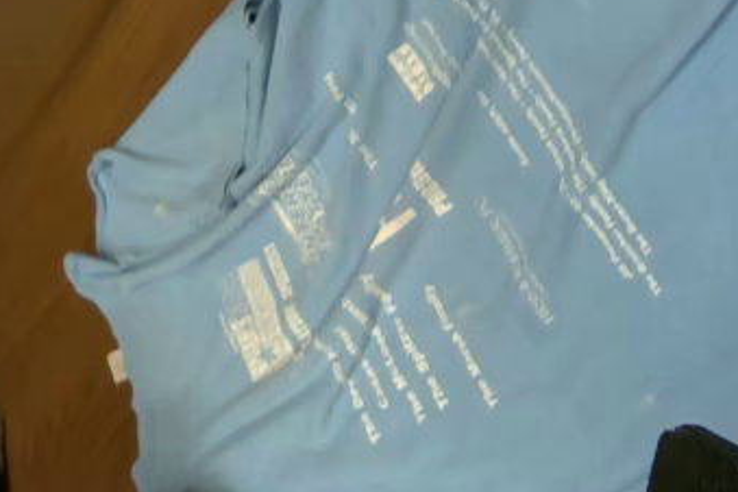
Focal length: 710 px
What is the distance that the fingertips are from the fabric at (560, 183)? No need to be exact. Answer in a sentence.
From the fingertips, the distance to the fabric at (560, 183) comes to 35 centimeters.

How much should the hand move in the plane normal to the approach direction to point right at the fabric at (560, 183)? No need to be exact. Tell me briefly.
The gripper should go 14 centimeters right and 9 centimeters down.

